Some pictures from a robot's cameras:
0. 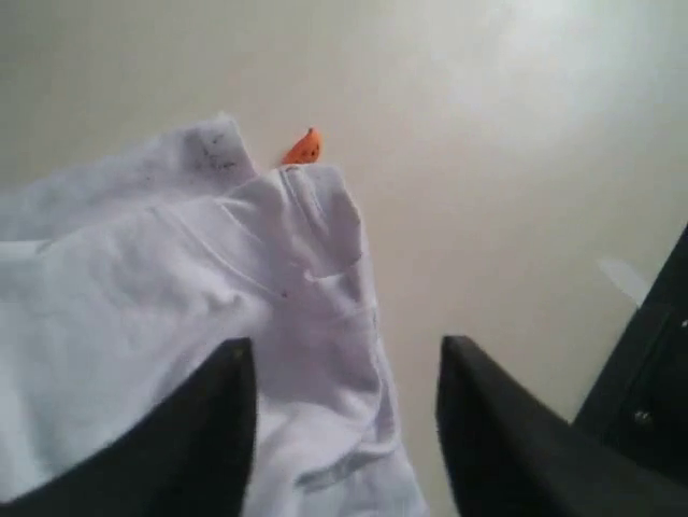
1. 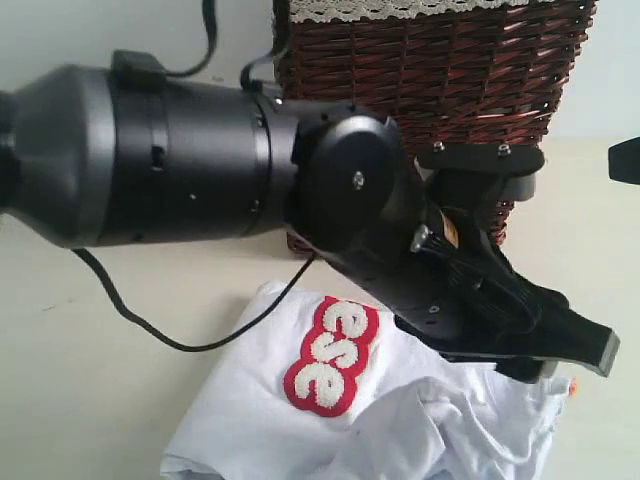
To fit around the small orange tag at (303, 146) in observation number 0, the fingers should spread 15 millimetres.
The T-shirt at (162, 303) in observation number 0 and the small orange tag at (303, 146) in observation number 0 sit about 113 millimetres from each other.
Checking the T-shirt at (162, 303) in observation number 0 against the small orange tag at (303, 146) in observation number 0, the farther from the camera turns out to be the small orange tag.
